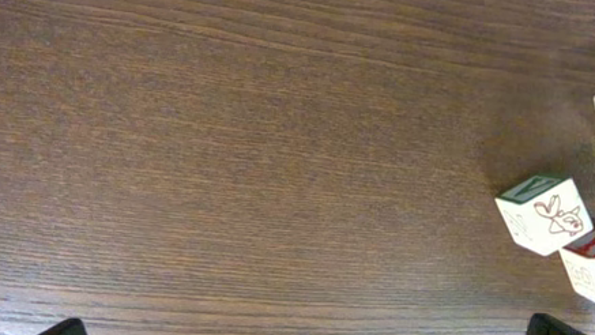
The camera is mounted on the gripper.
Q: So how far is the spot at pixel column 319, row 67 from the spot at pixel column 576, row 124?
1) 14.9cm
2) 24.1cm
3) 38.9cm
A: 1
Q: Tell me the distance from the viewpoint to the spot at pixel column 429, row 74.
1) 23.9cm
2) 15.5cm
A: 1
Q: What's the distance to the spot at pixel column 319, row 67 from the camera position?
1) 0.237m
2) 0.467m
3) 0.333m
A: 1
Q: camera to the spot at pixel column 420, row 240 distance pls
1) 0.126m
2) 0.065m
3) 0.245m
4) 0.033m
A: 3
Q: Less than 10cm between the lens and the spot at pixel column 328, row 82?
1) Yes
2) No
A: 2
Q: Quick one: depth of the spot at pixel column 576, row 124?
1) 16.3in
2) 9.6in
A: 2
